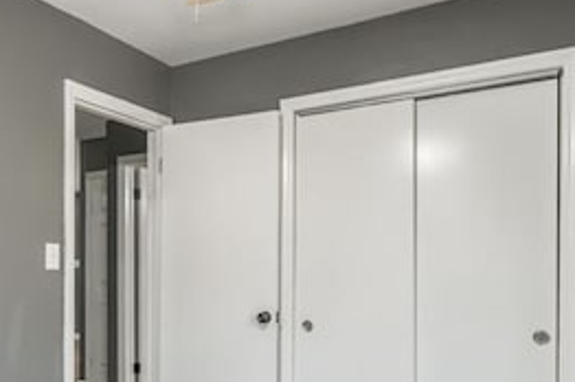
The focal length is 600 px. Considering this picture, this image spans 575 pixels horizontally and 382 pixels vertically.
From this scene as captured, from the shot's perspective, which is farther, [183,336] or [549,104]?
[183,336]

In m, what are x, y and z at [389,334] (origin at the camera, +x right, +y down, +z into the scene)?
(0.48, 0.73, 3.07)

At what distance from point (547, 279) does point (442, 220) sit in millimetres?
505

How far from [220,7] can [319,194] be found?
1.08 m

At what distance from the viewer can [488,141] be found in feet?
9.75

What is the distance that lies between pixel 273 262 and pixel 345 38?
1.24m

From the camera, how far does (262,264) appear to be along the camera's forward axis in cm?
327

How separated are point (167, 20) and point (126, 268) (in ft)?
7.42

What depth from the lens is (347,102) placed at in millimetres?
3234

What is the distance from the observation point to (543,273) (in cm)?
282

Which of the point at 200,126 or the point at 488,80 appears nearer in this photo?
the point at 488,80

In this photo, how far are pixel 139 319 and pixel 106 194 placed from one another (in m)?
1.11

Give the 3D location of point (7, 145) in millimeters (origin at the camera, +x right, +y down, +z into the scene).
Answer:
(-1234, -199, 2466)

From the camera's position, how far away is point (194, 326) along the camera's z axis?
3.38 m

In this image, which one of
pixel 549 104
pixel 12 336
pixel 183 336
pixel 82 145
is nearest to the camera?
pixel 12 336

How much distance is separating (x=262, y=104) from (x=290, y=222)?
0.70 meters

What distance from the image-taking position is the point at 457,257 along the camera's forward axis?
2969 mm

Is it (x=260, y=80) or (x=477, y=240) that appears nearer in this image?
(x=477, y=240)

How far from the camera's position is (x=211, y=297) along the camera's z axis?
3.36 m

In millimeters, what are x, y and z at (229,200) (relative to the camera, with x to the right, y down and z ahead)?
(-354, 61, 3373)

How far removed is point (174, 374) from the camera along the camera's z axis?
340 cm

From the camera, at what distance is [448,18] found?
305 cm

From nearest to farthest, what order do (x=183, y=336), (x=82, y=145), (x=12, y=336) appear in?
(x=12, y=336), (x=183, y=336), (x=82, y=145)
